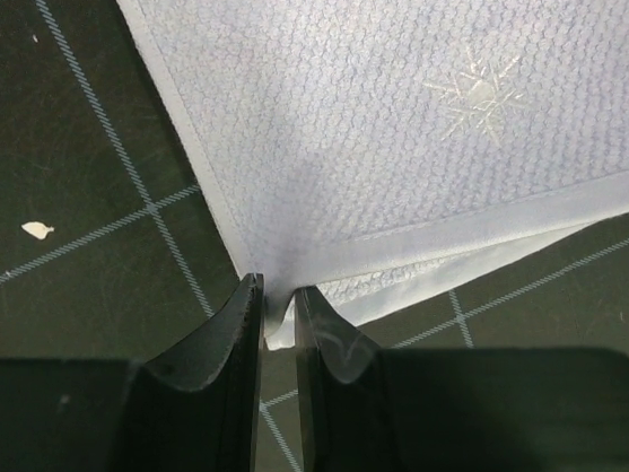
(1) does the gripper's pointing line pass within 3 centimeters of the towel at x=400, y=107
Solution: nope
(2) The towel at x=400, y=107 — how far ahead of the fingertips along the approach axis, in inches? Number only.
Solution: 2.3
